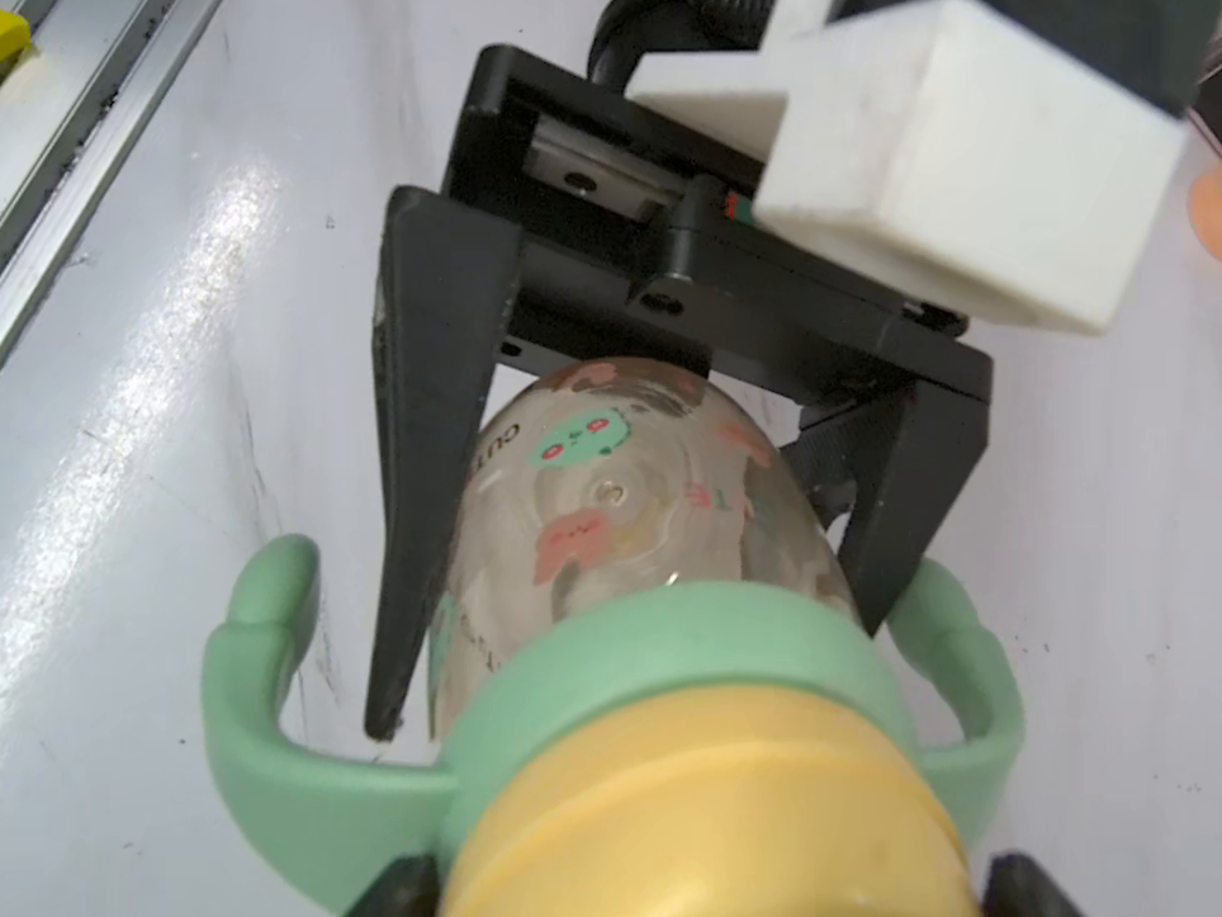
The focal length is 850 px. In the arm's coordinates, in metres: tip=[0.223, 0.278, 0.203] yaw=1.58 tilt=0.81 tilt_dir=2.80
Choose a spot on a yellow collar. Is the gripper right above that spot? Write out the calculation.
Yellow collar: pixel (702, 884)
Going straight down, the gripper lands at: (711, 914)
Error right in the picture ≈ -0.010 m
Error up in the picture ≈ 0.008 m
Picture right, in the arm's axes = (cos(yaw), sin(yaw)) = (cos(1.58), sin(1.58)) = (-0.009, 1.000)
Picture up, in the arm's axes = (-sin(yaw), cos(yaw)) = (-1.000, -0.009)
Move = error right × picture right + error up × picture up = -0.010 × (-0.009, 1.000) + 0.008 × (-1.000, -0.009) = (-0.008, -0.010) m
Target = tip + move = (0.223, 0.278) + (-0.008, -0.010) = (0.215, 0.268) m
Distance to move = √((-0.008)² + (-0.010)²) = 0.013 m
Lined up (within 0.02 m)? 0.013 < 0.02, so yes
